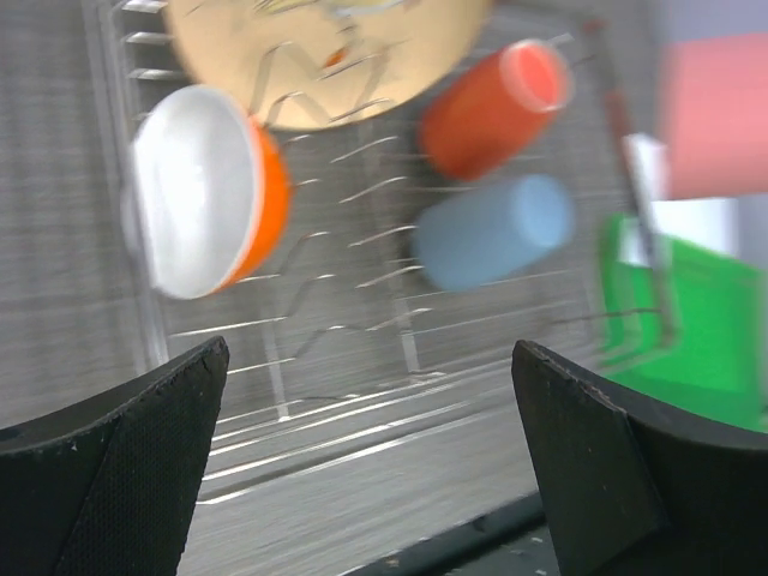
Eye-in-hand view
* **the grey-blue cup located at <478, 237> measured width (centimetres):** 7
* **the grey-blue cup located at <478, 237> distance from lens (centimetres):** 33
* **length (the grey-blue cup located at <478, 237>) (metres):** 0.12
